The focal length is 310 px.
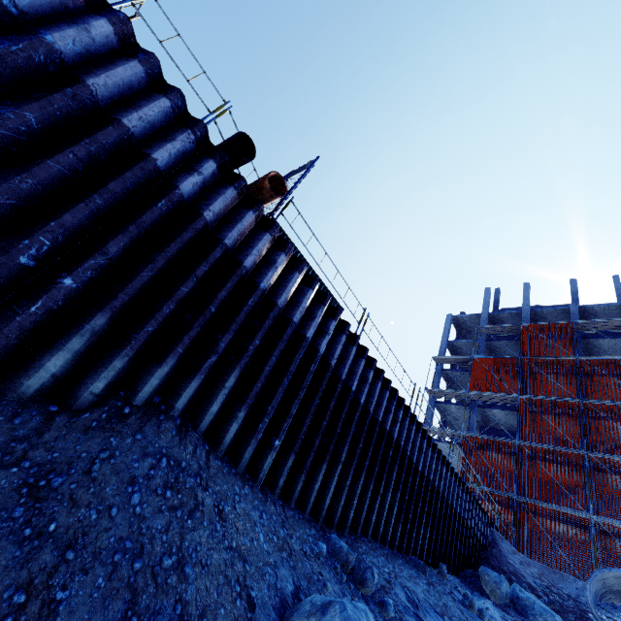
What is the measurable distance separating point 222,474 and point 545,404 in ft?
98.7

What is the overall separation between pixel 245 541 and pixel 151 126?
5775 mm

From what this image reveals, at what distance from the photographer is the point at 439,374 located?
112 feet

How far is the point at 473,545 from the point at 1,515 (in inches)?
627

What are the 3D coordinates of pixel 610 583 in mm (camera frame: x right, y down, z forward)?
(11614, 10563, 12008)

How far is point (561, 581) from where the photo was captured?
50.0ft

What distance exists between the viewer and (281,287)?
239 inches

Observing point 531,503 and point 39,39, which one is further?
point 531,503

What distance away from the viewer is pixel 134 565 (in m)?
2.70

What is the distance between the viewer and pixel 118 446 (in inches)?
135

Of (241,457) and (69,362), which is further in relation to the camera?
(241,457)

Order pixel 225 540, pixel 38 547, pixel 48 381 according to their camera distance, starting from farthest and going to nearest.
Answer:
1. pixel 225 540
2. pixel 48 381
3. pixel 38 547

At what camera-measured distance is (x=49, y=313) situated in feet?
11.2

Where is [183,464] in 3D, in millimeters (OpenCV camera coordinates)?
(-1592, 1934, 3904)

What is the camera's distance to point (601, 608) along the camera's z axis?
1222cm

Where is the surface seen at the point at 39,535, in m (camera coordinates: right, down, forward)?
(-2.11, 1.75, 2.42)

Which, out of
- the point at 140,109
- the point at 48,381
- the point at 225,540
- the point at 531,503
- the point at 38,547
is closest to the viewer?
the point at 38,547

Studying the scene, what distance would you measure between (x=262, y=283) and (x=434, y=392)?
3033cm

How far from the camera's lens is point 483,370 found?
29453 mm

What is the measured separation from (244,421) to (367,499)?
4.25 metres

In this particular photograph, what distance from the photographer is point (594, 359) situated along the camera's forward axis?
25.3 meters

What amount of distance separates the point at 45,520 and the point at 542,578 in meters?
19.2
